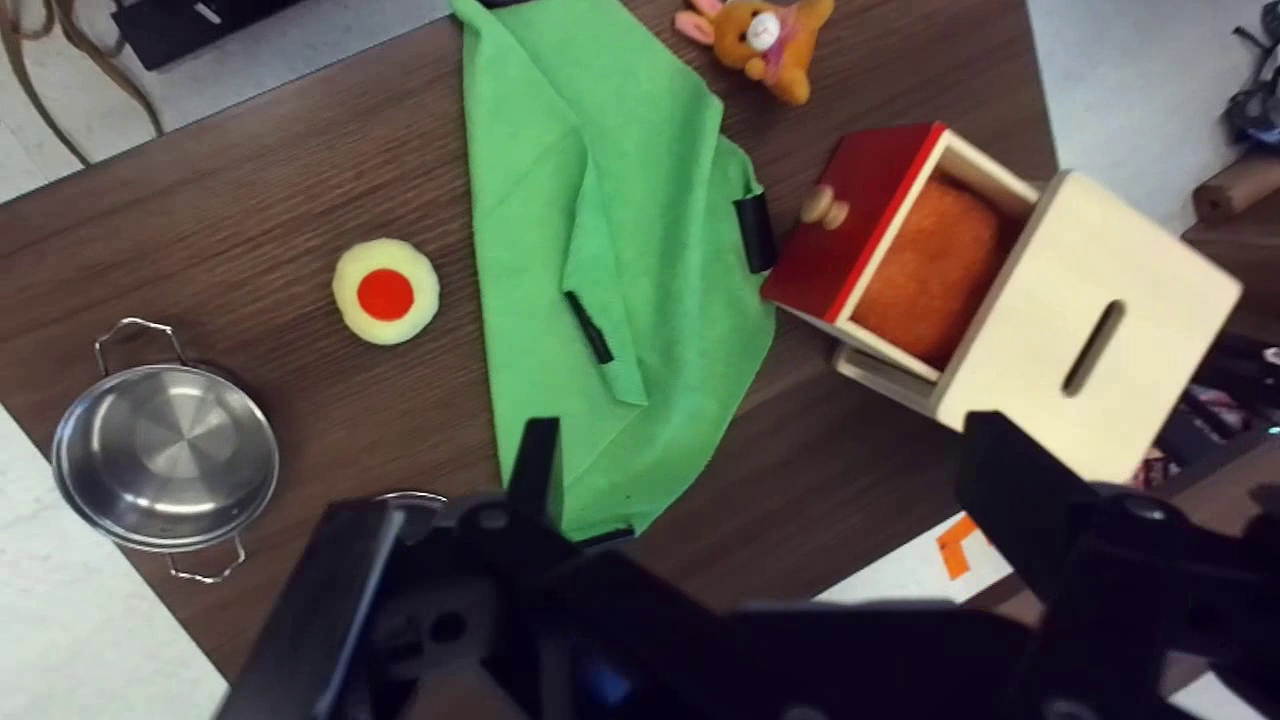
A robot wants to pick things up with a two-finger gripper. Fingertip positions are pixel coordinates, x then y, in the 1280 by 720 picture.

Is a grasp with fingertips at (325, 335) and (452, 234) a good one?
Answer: Yes

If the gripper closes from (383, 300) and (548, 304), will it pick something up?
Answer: No

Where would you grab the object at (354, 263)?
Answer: [[316, 261], [456, 307]]

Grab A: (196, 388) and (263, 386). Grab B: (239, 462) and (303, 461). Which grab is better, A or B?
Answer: B

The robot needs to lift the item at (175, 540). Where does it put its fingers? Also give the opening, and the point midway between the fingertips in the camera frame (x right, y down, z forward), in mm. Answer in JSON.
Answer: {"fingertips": [[37, 427], [152, 442]], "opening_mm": 50, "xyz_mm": [-277, 37, 374]}

